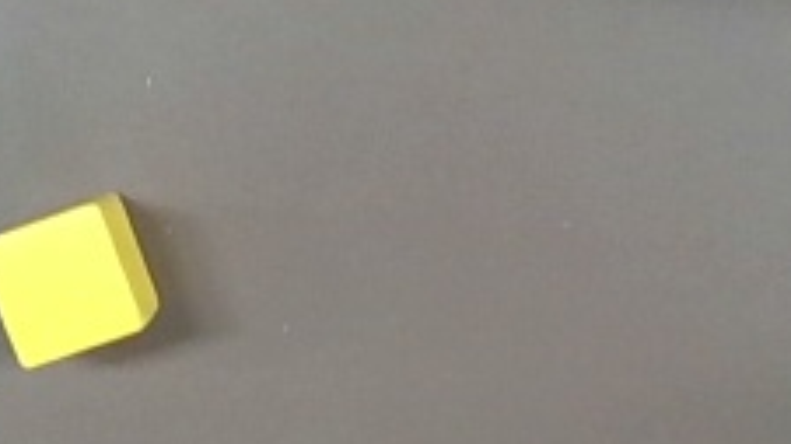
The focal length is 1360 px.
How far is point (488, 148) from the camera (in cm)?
52.5
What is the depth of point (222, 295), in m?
0.543
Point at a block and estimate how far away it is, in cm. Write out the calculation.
Pixel: (75, 284)
Edge pixels: (46, 215), (94, 350)
Span in pixels = sqrt((94 - 46)^2 + (350 - 215)^2) = 143 px
Real span ≈ 5.2 cm
Distance from the camera = focal length * real span / span in pixels = 1360 * 5.2 / 143 = 49.5 cm
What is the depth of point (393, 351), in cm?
54.7
